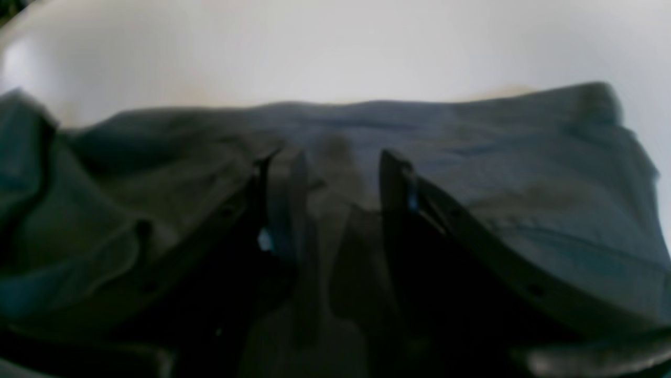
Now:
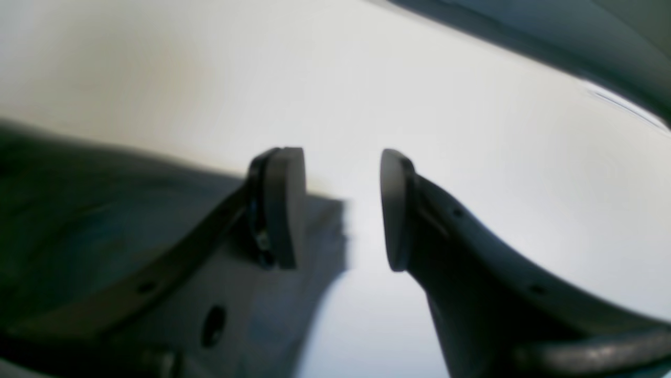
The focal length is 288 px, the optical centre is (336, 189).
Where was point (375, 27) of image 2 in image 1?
out of view
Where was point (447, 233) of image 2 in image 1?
on the gripper
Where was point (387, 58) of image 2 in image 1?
out of view
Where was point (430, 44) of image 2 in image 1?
out of view
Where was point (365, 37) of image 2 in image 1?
out of view
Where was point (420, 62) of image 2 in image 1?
out of view
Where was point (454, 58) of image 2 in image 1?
out of view
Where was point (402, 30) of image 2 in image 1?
out of view
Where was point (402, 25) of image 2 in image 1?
out of view
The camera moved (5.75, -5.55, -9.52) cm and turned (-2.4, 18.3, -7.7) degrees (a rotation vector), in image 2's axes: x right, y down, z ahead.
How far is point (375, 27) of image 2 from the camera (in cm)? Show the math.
Match in image 1: out of view, so can't triangulate
Depth ≈ 47.5 cm
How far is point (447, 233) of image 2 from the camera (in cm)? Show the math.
Match in image 1: it moves with the camera, so can't triangulate
Depth ≈ 7.2 cm
